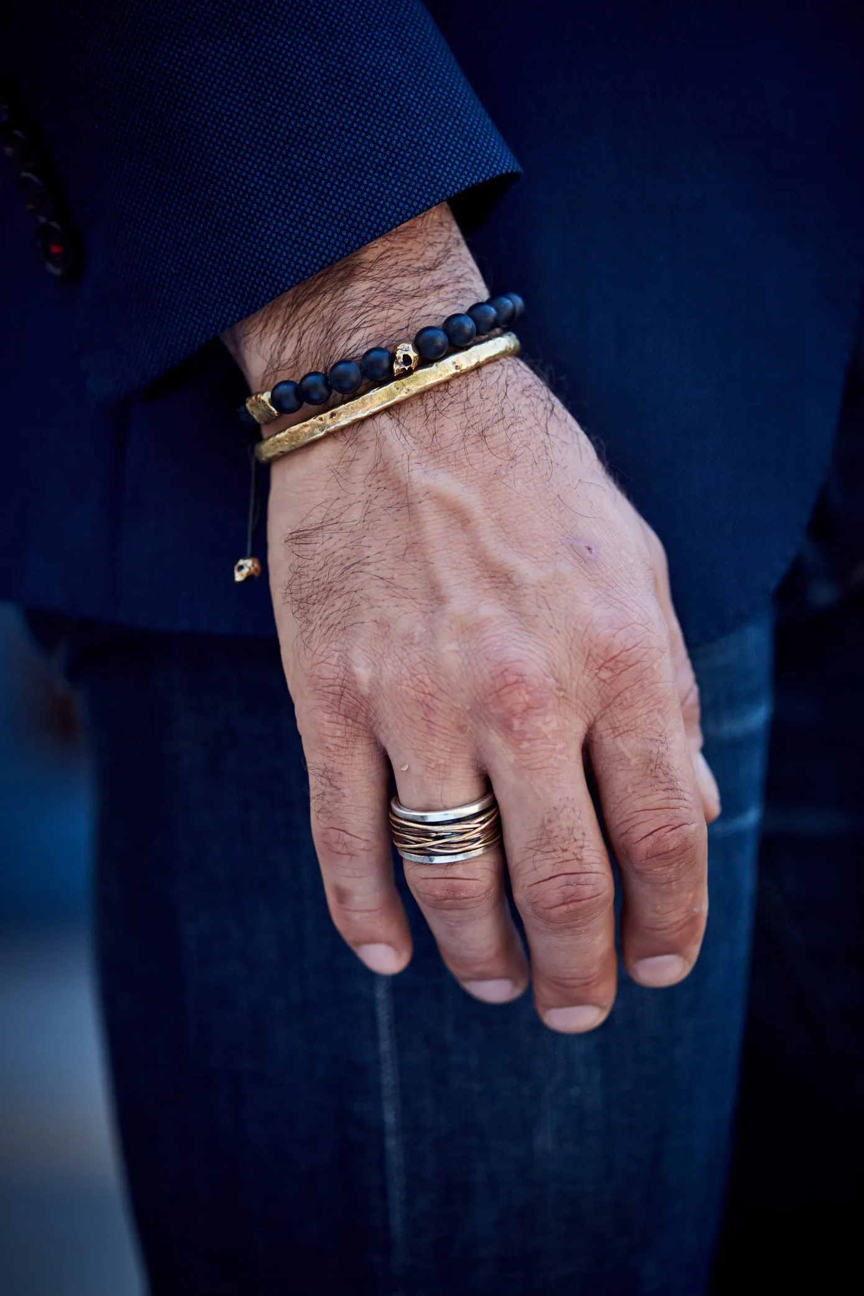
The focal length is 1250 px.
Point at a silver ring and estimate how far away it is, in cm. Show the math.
Pixel: (445, 831)
Endpoints: (393, 836), (500, 826)
Span in the image = √((500 - 393)² + (836 - 826)²) = 107 px
Real span ≈ 2.4 cm
Distance = focal length × real span / span in the image = 1250 × 2.4 / 107 = 28.0 cm
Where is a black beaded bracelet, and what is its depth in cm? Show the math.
Pixel: (382, 360)
Endpoints: (240, 418), (522, 306)
Span in the image = √((522 - 240)² + (418 - 306)²) = 303 px
Real span ≈ 6.8 cm
Distance = focal length × real span / span in the image = 1250 × 6.8 / 303 = 28.1 cm
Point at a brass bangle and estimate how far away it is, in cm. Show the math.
Pixel: (385, 395)
Endpoints: (255, 455), (517, 339)
Span in the image = √((517 - 255)² + (455 - 339)²) = 287 px
Real span ≈ 6.5 cm
Distance = focal length × real span / span in the image = 1250 × 6.5 / 287 = 28.3 cm
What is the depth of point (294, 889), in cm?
35.2
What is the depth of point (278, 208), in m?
0.278
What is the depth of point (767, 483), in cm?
33.9
